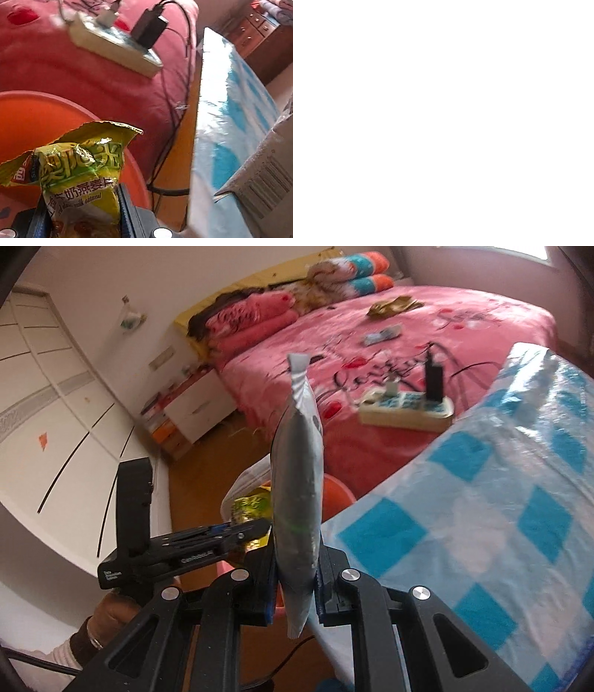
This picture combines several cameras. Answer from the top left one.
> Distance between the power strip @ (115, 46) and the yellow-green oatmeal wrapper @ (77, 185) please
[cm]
~28.7 cm
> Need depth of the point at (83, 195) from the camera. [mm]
Somewhere near 90 mm.
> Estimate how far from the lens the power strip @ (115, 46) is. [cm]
34.0 cm, roughly.
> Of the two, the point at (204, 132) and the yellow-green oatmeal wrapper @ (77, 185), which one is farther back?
That would be the point at (204, 132).
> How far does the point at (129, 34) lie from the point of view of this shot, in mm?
Maybe 424 mm.
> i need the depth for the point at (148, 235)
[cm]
It's roughly 7.8 cm from the lens.
